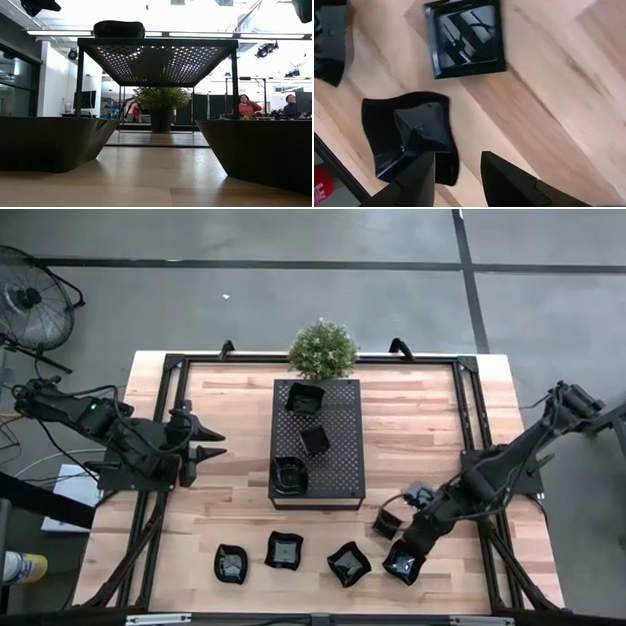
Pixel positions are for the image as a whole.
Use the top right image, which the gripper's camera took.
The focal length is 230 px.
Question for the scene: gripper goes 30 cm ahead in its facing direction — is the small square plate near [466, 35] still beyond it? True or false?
False
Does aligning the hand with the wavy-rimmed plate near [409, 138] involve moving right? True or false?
False
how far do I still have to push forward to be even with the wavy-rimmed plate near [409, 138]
10 cm
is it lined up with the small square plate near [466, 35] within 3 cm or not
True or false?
False
